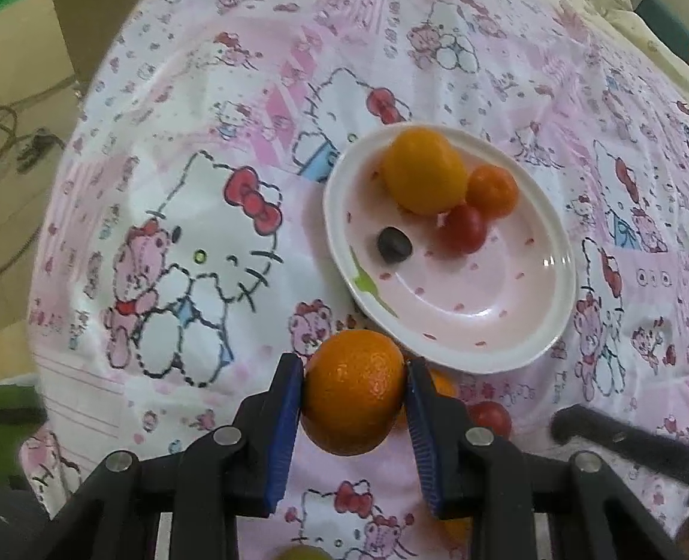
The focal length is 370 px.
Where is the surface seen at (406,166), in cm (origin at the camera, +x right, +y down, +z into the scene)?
(4.0, -7.4, 22.9)

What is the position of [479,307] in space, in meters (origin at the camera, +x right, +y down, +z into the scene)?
(0.095, 0.019, 0.249)

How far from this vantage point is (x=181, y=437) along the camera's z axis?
15.9 cm

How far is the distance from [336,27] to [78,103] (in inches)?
36.30

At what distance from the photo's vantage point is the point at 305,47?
0.280 m

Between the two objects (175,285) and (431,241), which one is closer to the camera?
(175,285)

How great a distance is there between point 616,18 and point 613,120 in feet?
2.889

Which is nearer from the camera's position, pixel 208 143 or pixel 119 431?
pixel 119 431

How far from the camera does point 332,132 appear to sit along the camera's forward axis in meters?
0.266

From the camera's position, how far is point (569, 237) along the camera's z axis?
0.933 ft

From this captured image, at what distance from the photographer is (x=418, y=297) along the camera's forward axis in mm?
241

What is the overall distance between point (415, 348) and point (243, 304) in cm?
9.7

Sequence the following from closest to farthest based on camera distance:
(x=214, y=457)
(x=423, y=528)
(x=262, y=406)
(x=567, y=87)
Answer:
(x=214, y=457)
(x=262, y=406)
(x=423, y=528)
(x=567, y=87)

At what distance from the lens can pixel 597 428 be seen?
160mm

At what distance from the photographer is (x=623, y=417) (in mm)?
227

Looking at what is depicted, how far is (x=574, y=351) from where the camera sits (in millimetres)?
237

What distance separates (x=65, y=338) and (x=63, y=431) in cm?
5.7

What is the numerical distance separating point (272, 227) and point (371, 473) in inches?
5.97

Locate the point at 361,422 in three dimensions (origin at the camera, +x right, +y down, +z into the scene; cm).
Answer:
(0.5, 4.2, 10.3)

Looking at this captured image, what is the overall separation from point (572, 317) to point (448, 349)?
0.119 m

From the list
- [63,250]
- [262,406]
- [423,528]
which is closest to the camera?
[262,406]

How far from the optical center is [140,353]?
0.169 metres
